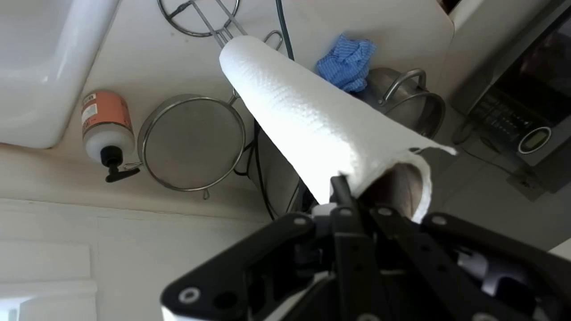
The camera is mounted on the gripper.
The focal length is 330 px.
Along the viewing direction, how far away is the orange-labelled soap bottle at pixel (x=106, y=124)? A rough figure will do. 46 cm or so.
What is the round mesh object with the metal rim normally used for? Straining or sifting food
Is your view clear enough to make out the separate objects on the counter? Yes, the image is a little soft, but the objects can be told apart.
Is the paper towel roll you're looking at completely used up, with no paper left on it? No, there is still white paper wrapped around the roll.
